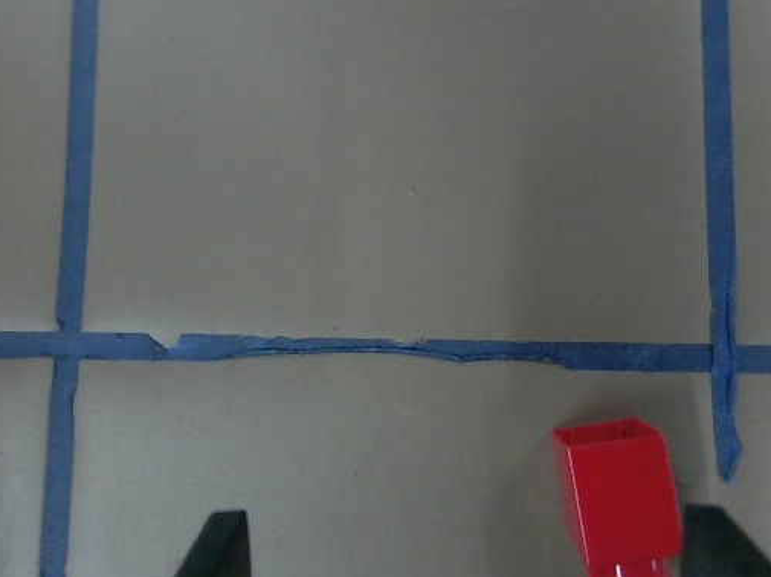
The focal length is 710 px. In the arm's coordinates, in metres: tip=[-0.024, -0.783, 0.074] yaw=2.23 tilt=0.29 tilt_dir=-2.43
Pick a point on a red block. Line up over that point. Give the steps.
Red block: pixel (614, 463)
Spot straight below the gripper: (450, 480)
Gap right in the image ≈ 0.051 m
Gap up in the image ≈ 0.007 m
Image right, in the arm's axes = (cos(yaw), sin(yaw)) = (cos(2.23), sin(2.23)) = (-0.612, 0.790)
Image up, in the arm's axes = (-sin(yaw), cos(yaw)) = (-0.790, -0.612)
Move = gap right × image right + gap up × image up = 0.051 × (-0.612, 0.790) + 0.007 × (-0.790, -0.612) = (-0.037, 0.036) m
New position = tip + move = (-0.024, -0.783) + (-0.037, 0.036) = (-0.061, -0.747) m
Distance to move = √((-0.037)² + 0.036²) = 0.052 m
Lined up to begin with (within 0.02 m)? 0.052 ≥ 0.02, so no
